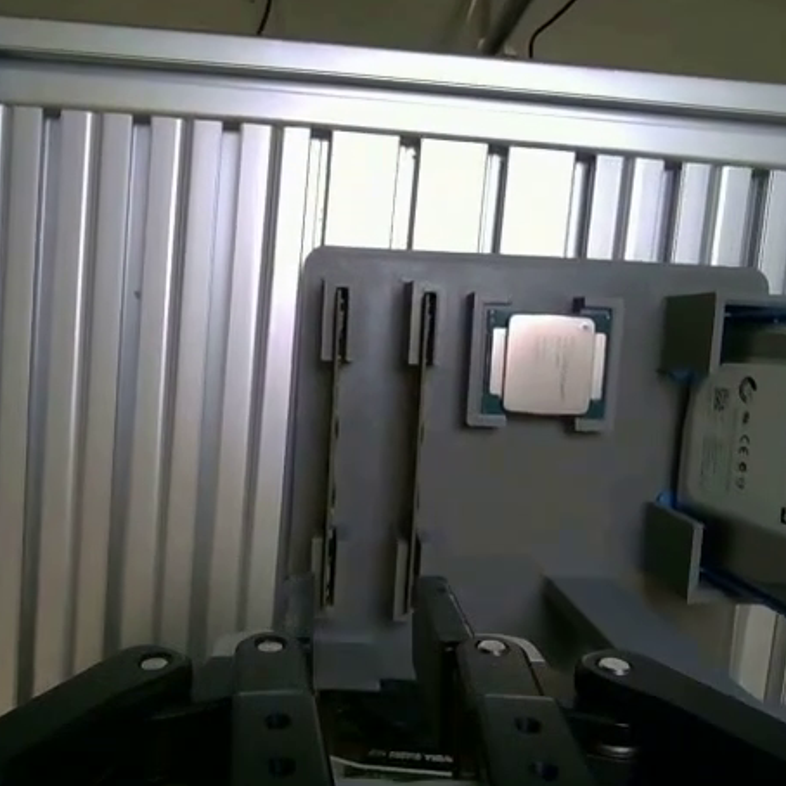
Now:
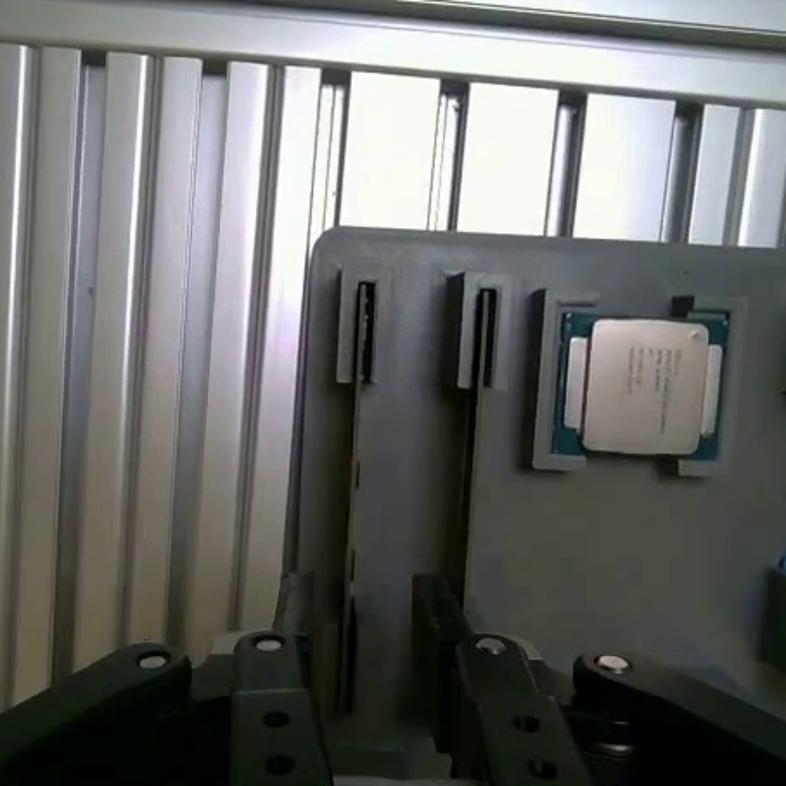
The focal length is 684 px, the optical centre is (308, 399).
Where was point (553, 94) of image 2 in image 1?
[483, 146]
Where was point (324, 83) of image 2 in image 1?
[313, 139]
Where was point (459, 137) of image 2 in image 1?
[415, 178]
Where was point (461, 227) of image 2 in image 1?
[415, 245]
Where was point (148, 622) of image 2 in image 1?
[180, 544]
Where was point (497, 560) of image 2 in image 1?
[443, 495]
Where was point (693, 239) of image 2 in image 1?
[590, 254]
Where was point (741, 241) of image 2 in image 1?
[626, 255]
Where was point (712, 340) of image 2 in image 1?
[598, 329]
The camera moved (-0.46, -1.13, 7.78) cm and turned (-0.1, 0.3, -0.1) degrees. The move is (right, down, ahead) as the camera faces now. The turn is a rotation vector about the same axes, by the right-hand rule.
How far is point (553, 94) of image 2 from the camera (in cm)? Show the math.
Match in image 1: (483, 146)
Lens distortion: small
With the camera's turn undone = (483, 146) rotated by (0.1, -0.3, 0.1) degrees = (480, 145)
Shift in x = 480 - 553 = -73 px
Pixels from centre = 480 - 308 = 172 px
Depth = (focal length × move right - pixels from centre × move ahead) / shift = (684 × (-0.46) - 172 × 7.78) / (-73) = (-314.64 - 1338.16) / (-73) = -1652.8 / (-73) = 22.6 cm
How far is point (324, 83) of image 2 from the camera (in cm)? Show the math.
Match in image 1: (313, 139)
Lens distortion: small
With the camera's turn undone = (313, 139) rotated by (0.1, -0.3, 0.1) degrees = (310, 138)
Shift in y = 138 - 83 = 55 px
Pixels from centre = 138 - 399 = -261 px
Depth = (focal length × move down - pixels from centre × move ahead) / shift = (684 × (-1.13) - (-261) × 7.78) / 55 = (-772.92 - (-2030.58)) / 55 = 1257.66 / 55 = 22.9 cm
